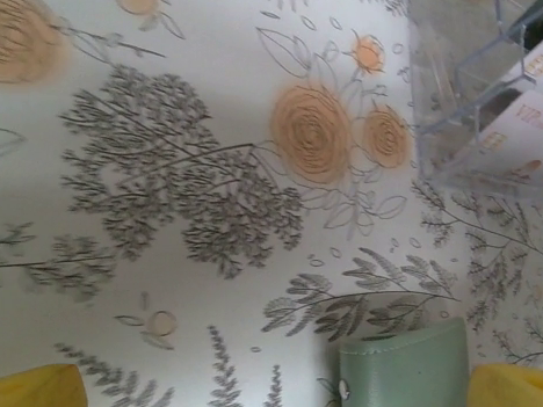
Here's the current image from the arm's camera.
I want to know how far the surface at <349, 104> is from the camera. 19.2 cm
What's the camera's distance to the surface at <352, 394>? 14.7 cm
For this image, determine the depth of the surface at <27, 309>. 11.5 cm
